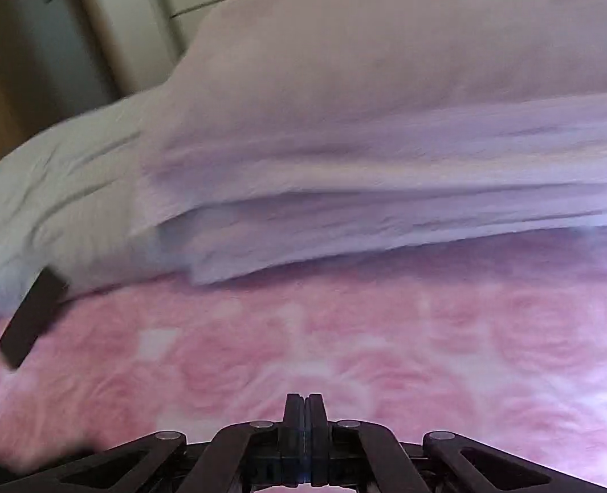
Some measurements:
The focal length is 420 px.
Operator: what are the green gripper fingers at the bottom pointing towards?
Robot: the gripper fingers are black, not green
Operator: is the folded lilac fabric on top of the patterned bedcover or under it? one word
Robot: on
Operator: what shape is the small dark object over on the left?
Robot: a rectangular bar
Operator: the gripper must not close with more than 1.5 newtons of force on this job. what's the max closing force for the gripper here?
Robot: 1.5 newtons
Operator: Which one is closer to the lens, the grey-white pillow at pixel (19, 204) or the pink bedcover at pixel (446, 364), in this image? Answer in JSON.
Robot: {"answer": "pink bedcover"}
